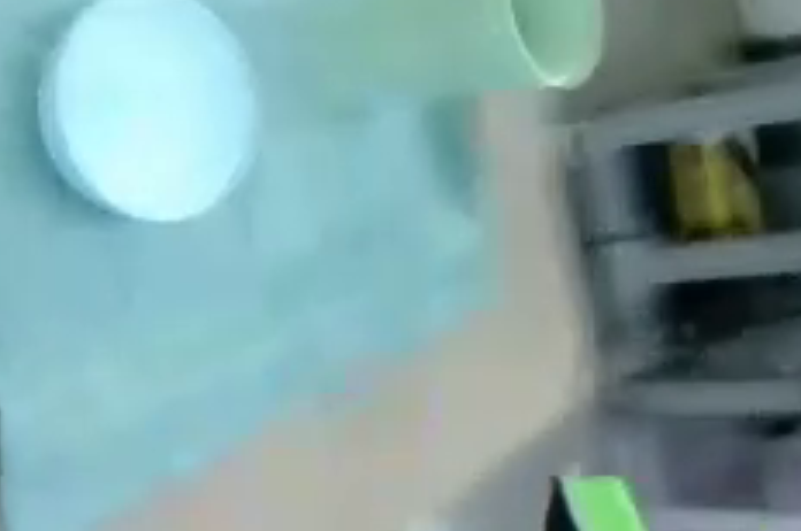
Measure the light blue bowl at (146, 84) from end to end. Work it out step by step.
True span ≈ 11.5 cm
Opposite edges: (69, 26), (231, 187)
Span in pixels = √((231 - 69)² + (187 - 26)²) = 228 px
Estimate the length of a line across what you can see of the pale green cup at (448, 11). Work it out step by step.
True span ≈ 18.0 cm
Opposite edges: (294, 22), (600, 1)
Span in pixels = √((600 - 294)² + (22 - 1)²) = 307 px
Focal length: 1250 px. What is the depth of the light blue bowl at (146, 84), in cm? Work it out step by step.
Depth = focal length × true span / span in pixels = 1250 × 11.5 / 228 = 63.0 cm
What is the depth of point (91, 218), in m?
0.630
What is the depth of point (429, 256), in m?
0.784
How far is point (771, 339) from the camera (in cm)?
234.5
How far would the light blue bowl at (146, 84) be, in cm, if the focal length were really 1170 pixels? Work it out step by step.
Depth = focal length × true span / span in pixels = 1170 × 11.5 / 228 = 59.0 cm
